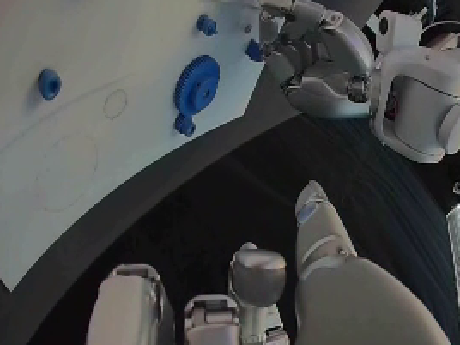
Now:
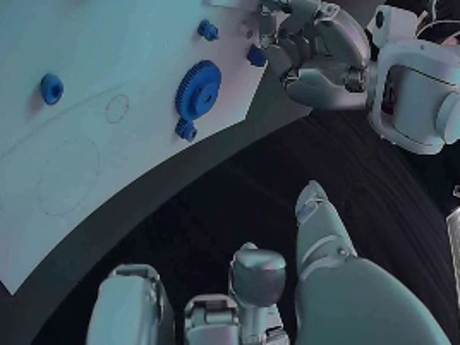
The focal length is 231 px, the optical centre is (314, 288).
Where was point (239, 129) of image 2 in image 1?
[238, 124]
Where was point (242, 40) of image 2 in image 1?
[241, 35]
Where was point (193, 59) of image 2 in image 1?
[191, 53]
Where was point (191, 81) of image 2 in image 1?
[189, 76]
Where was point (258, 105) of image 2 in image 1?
[257, 101]
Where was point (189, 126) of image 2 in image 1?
[188, 121]
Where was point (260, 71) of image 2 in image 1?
[259, 66]
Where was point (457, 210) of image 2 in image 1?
[457, 206]
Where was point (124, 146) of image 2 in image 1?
[122, 142]
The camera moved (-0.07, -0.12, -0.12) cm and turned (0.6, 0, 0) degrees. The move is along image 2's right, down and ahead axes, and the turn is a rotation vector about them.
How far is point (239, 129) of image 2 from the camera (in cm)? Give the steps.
Same point in image 1: (238, 124)
Lens distortion: too large to triangulate
Depth by eye: about 38.9 cm
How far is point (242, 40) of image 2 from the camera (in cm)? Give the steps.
Same point in image 1: (241, 35)
Lens distortion: too large to triangulate
Depth by eye: about 20.9 cm
